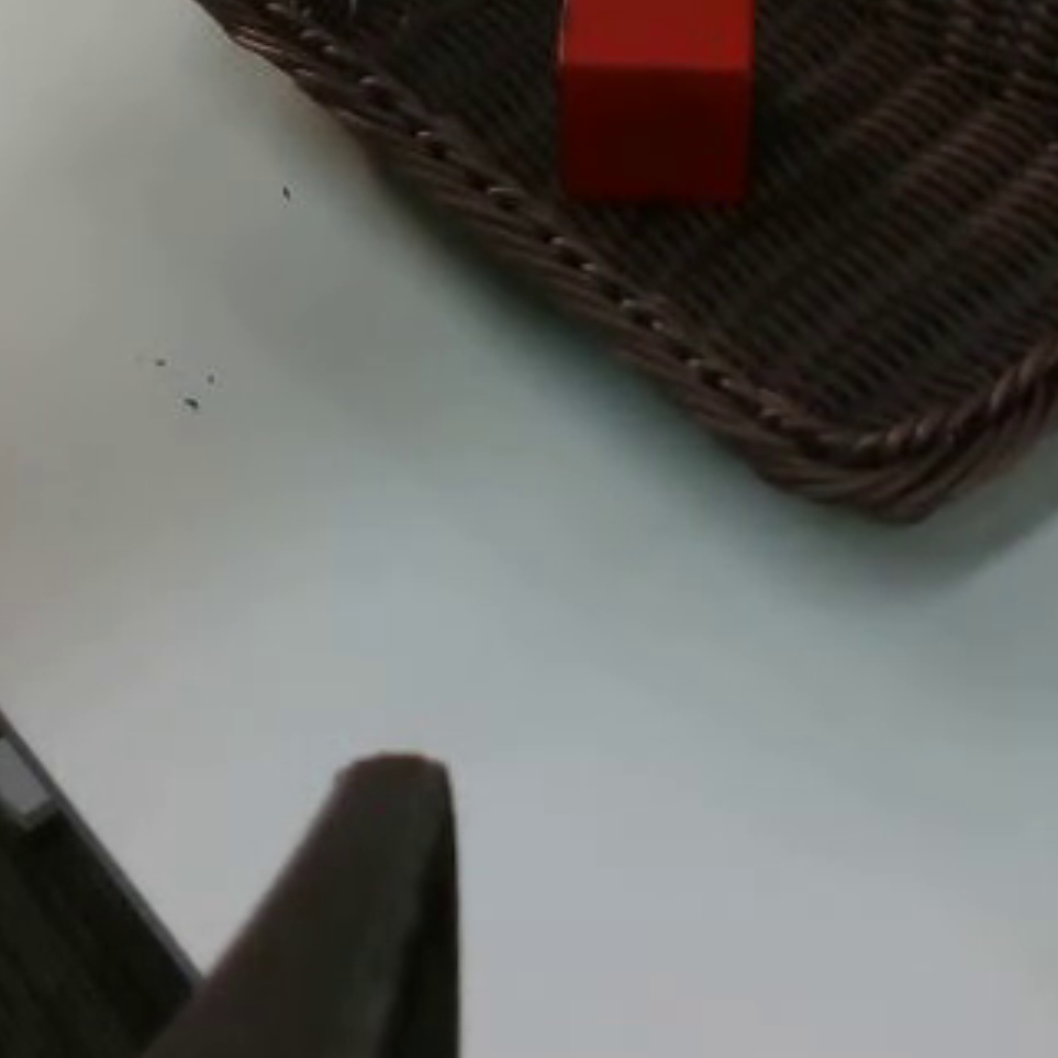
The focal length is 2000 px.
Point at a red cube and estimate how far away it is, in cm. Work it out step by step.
Pixel: (657, 31)
Endpoints: (558, 67), (749, 67)
Span in the image = 749 - 558 = 191 px
Real span ≈ 4.7 cm
Distance from the camera = focal length × real span / span in the image = 2000 × 4.7 / 191 = 49.2 cm
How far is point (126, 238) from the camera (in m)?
0.548
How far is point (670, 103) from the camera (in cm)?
49.8
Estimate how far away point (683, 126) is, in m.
0.503
